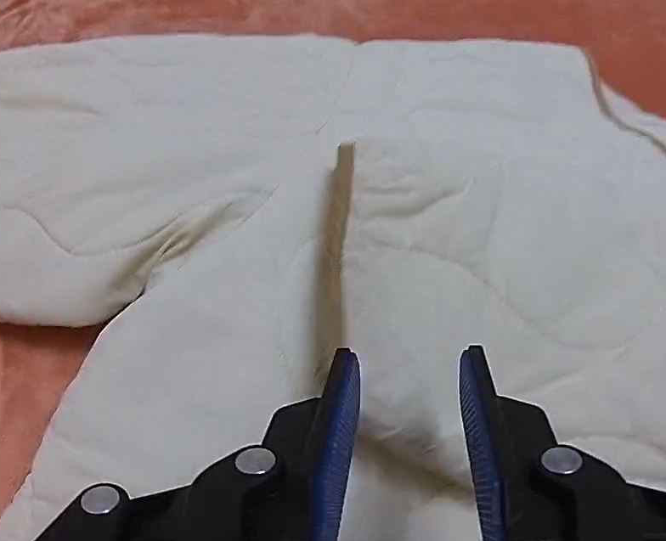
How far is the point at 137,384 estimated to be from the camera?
0.17 m

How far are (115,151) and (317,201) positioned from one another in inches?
3.83

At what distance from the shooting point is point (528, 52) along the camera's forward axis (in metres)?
0.30

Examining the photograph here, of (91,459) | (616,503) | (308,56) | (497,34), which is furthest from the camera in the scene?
(497,34)

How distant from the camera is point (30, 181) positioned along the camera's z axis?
210 mm

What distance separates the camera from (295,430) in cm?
9.2

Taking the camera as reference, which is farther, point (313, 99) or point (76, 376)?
point (313, 99)

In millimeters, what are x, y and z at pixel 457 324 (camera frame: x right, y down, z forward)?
(44, 20, 184)

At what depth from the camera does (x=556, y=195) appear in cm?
22.7

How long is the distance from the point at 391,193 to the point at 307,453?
0.14 meters

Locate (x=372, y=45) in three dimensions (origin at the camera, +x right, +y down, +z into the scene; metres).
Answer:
(0.021, -0.133, 0.290)

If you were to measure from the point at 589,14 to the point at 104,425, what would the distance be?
51.6cm

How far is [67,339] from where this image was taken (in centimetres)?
19.6

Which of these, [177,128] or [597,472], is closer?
[597,472]

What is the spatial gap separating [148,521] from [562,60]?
0.34 m

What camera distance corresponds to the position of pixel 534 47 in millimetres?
306

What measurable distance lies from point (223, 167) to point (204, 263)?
0.05 meters

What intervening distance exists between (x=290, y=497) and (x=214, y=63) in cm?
24.5

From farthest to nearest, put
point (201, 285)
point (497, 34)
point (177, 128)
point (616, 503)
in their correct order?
point (497, 34) > point (177, 128) > point (201, 285) > point (616, 503)

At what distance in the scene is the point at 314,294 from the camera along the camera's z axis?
19.1 centimetres

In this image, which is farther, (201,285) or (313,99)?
(313,99)

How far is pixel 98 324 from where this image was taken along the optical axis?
19.9cm

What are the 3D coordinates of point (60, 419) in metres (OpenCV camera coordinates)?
(-0.096, 0.052, 0.159)
